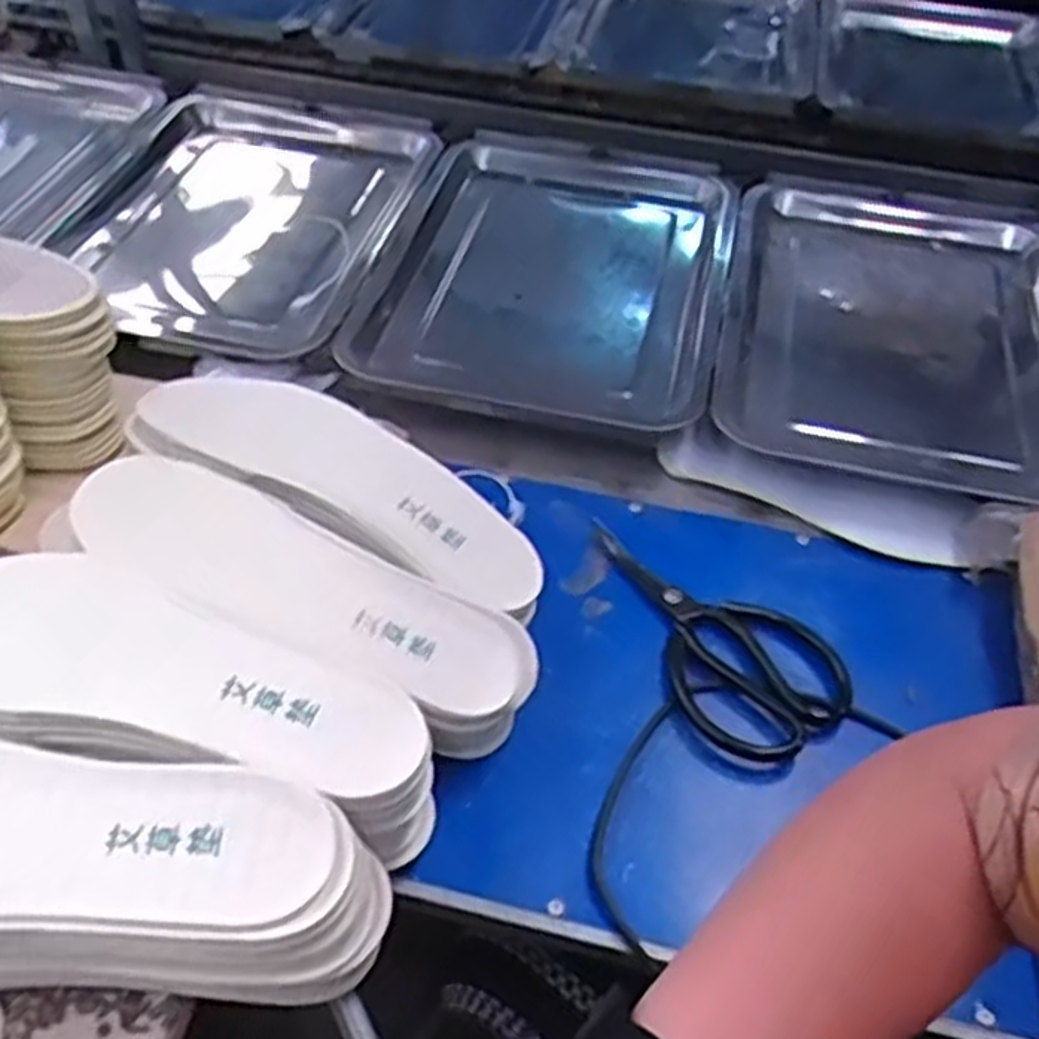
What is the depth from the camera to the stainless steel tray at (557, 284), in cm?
83.6
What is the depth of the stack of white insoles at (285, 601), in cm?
54.5
